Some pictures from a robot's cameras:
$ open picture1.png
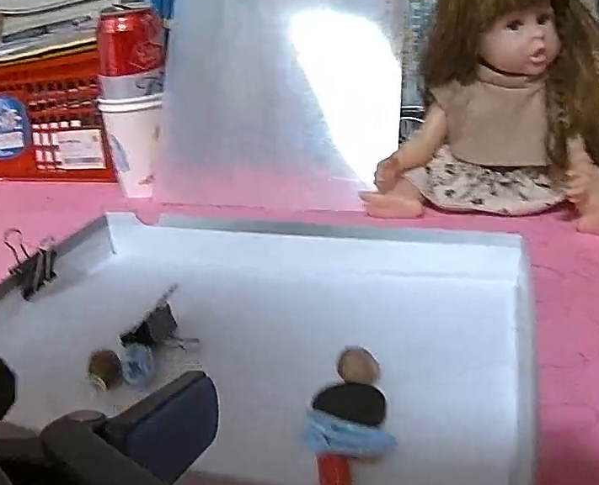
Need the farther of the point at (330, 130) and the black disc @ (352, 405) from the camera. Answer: the point at (330, 130)
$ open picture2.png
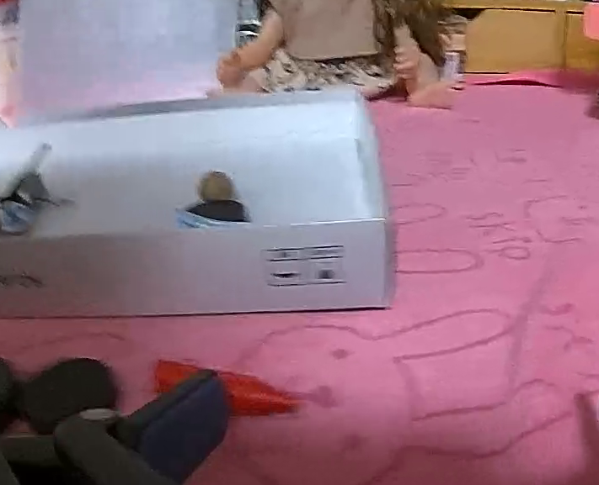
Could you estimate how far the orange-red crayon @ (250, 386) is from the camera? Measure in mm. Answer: 186 millimeters
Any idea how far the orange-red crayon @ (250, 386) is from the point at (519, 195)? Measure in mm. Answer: 212 millimeters
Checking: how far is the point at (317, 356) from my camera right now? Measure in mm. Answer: 212 millimeters
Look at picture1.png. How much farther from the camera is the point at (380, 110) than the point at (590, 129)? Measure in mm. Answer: 80 millimeters
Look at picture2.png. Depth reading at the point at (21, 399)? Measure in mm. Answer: 184 millimeters
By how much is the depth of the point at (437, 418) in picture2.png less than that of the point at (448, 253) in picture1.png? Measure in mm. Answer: 214 millimeters
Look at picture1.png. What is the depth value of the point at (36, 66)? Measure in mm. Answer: 645 millimeters
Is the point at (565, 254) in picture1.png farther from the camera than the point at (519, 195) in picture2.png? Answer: yes
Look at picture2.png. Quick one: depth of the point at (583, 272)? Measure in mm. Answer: 248 millimeters
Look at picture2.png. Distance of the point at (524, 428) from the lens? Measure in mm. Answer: 168 millimeters
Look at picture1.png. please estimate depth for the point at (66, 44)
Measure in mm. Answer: 610 millimeters
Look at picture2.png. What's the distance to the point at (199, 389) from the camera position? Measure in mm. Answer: 127 millimeters
